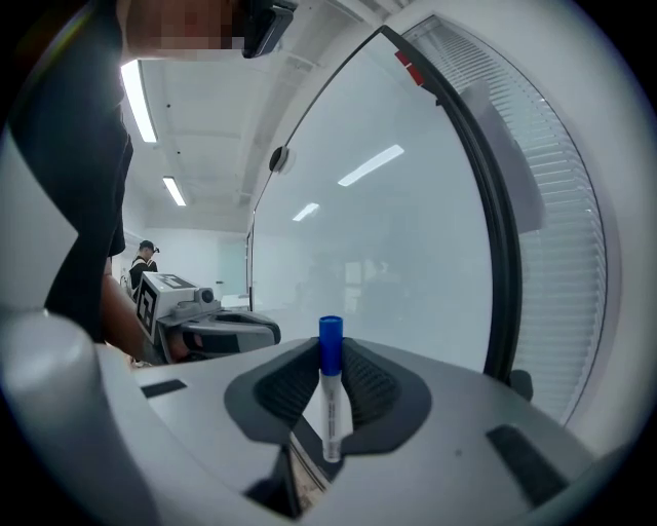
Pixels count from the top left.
distance camera the surface at x=261, y=168
[metres] Number only.
=> 3.10
Is the surface at x=211, y=212 nearer the camera than the surface at x=368, y=369 is? (Y/N)
=> N
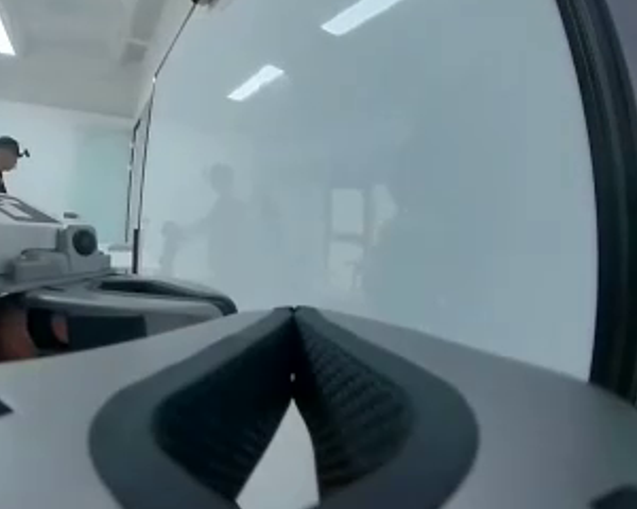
distance camera the surface at x=495, y=196
[metres] Number only.
=> 0.15
Is the surface at x=185, y=361 nearer the camera than the surface at x=281, y=177 is? (Y/N)
=> Y
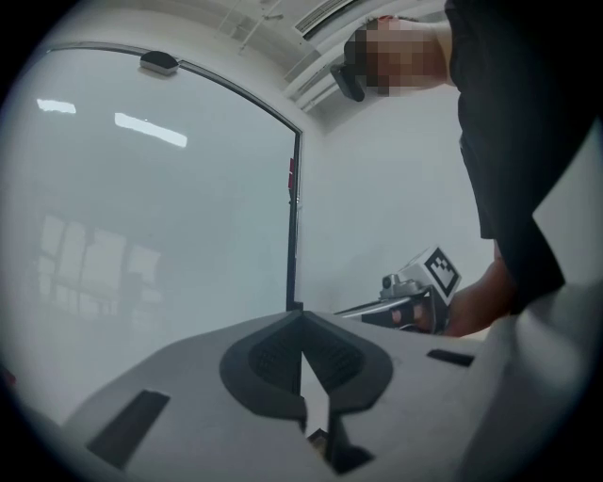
distance camera the surface at x=322, y=339
[metres] Number only.
=> 0.08
Is the surface at x=332, y=353 nearer the camera than the surface at x=370, y=289 is? (Y/N)
=> Y
